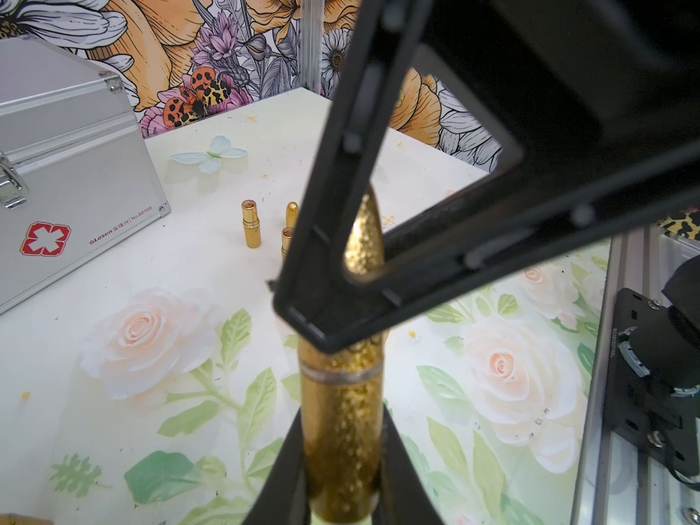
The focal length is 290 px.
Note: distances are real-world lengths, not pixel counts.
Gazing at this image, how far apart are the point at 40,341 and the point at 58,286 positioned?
6.2 cm

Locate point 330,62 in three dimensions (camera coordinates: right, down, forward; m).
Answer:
(-0.051, -0.477, 0.737)

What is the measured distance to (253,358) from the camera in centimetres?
29.0

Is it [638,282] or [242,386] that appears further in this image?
[638,282]

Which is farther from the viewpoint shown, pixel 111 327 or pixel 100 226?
pixel 100 226

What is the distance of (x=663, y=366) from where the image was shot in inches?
11.86

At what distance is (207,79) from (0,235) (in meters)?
0.463

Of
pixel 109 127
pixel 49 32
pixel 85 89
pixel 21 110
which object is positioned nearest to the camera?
pixel 21 110

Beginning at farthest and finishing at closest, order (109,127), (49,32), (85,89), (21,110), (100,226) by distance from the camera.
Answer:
1. (49,32)
2. (100,226)
3. (109,127)
4. (85,89)
5. (21,110)

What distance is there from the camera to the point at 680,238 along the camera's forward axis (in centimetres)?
50.3

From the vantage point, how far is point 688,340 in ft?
0.906

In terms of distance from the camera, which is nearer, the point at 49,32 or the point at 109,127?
the point at 109,127

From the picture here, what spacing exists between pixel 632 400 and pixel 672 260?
11.72 inches

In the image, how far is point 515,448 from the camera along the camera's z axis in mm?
269

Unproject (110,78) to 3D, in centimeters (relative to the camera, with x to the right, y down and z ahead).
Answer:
(-23.2, -16.8, 27.6)

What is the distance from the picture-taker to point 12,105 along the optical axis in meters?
0.229

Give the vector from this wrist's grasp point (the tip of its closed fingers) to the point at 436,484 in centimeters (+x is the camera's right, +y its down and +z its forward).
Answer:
(7.1, 12.0, 14.7)

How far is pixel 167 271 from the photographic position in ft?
1.121

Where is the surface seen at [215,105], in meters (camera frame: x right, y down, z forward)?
(-0.291, -0.320, 0.626)

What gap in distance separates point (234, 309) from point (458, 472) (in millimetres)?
254

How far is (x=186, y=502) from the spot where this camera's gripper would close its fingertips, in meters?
0.205

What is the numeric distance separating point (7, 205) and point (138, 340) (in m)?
0.152

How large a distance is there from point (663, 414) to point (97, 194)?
606 mm

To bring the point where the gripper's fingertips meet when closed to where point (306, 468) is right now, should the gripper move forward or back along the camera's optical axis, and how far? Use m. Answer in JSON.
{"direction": "back", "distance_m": 0.023}

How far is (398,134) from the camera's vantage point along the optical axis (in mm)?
624

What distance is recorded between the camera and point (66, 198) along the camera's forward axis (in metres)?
0.288

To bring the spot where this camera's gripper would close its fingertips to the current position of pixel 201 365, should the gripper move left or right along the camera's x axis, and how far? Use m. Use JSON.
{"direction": "left", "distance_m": 0.139}
